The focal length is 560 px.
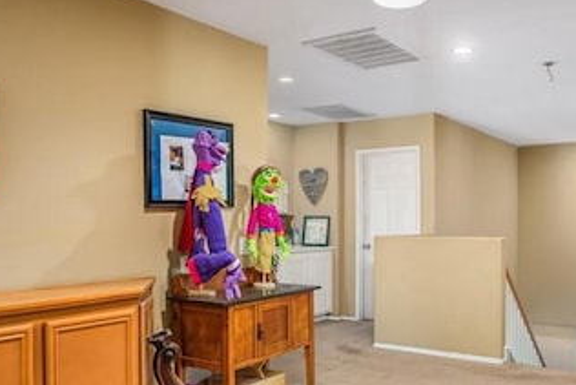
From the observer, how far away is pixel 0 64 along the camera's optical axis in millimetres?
2822

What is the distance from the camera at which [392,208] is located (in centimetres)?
701

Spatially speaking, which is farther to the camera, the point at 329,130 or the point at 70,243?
the point at 329,130

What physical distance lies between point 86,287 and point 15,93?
101 cm

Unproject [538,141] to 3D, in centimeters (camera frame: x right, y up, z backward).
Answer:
(411, 82, -890)

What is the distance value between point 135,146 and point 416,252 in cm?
309

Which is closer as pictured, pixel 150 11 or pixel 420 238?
pixel 150 11

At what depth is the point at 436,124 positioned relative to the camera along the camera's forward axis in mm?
6743

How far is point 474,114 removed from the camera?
22.2ft

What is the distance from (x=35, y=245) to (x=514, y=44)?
350 centimetres

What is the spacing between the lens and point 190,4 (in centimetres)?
352

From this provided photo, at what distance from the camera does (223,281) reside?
11.1ft

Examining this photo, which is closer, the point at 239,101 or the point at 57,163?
the point at 57,163

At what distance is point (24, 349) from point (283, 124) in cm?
554

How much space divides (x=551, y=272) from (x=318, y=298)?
444 cm

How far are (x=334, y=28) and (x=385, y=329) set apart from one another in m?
3.06

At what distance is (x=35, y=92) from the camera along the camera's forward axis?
295 cm

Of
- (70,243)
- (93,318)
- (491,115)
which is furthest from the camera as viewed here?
(491,115)

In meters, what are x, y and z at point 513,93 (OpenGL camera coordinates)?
(2.34, 1.01, -5.70)

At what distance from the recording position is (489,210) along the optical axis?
8303mm

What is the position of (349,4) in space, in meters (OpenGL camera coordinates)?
(0.38, 1.14, -3.48)

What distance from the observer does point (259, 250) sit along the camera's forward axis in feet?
12.0

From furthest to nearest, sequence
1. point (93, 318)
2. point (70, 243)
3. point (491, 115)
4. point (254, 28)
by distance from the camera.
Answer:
point (491, 115) > point (254, 28) > point (70, 243) > point (93, 318)
